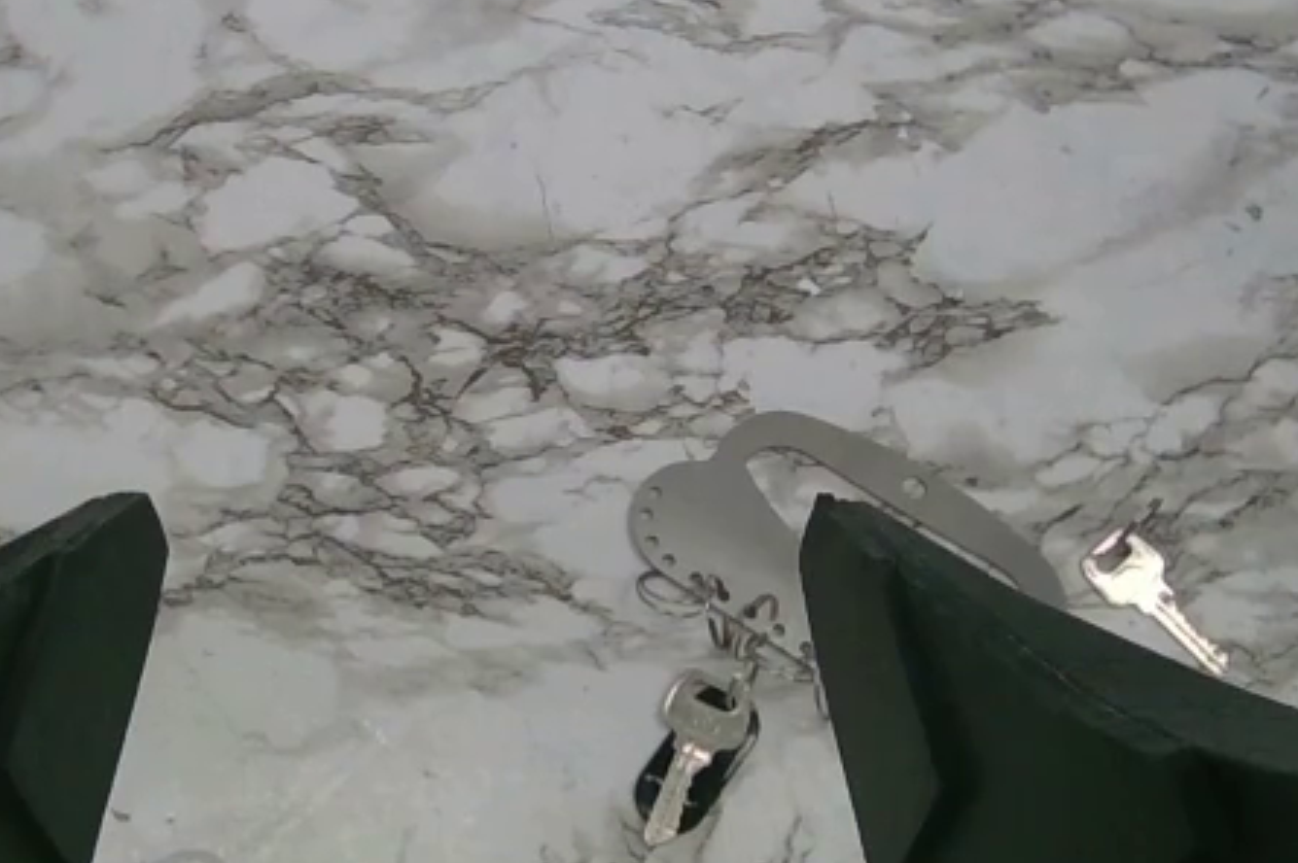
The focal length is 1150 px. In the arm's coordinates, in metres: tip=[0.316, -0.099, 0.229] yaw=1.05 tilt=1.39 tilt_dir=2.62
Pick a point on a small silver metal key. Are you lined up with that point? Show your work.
Small silver metal key: at (707, 730)
Going straight down, the gripper lands at: (478, 808)
Offset right in the image ≈ 0.068 m
Offset up in the image ≈ 0.023 m
Image right, in the arm's axes = (cos(yaw), sin(yaw)) = (cos(1.05), sin(1.05)) = (0.498, 0.867)
Image up, in the arm's axes = (-sin(yaw), cos(yaw)) = (-0.867, 0.498)
Move = offset right × image right + offset up × image up = 0.068 × (0.498, 0.867) + 0.023 × (-0.867, 0.498) = (0.014, 0.070) m
Goal = tip + move = (0.316, -0.099) + (0.014, 0.070) = (0.330, -0.029) m
Length of the move = √(0.014² + 0.070²) = 0.071 m
Lined up (within 0.02 m)? 0.071 ≥ 0.02, so no
